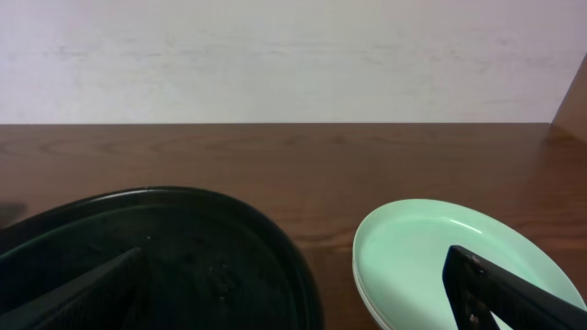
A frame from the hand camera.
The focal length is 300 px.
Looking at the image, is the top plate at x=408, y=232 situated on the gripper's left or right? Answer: Right
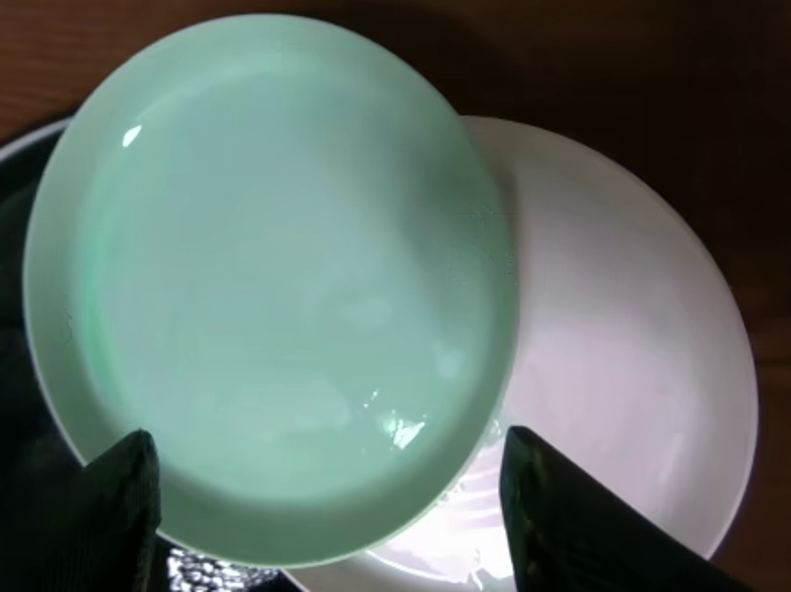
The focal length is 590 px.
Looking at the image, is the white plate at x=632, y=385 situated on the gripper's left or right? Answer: Right
